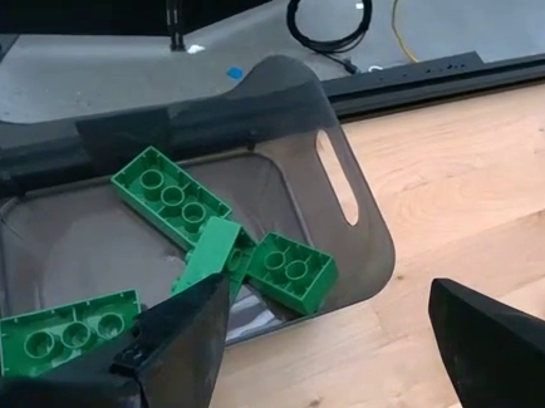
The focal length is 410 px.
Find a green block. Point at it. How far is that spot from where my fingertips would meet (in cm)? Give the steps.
Where the fingertips would meet: at (333, 301), depth ≈ 11.0 cm
Green block: at (160, 190), depth ≈ 23.8 cm
Ahead = object depth - fingertip depth = 23.8 - 11.0 = 12.8 cm
Right of the fingertips ≈ -9.0 cm
Down from the fingertips ≈ -4.3 cm
Straight-line distance = sqrt(ahead^2 + right^2 + down^2) = sqrt(12.8^2 + (-9.0)^2 + (-4.3)^2) = 16.2 cm
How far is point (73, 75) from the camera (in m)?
1.227
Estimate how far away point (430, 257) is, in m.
0.284
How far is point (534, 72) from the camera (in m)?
0.363
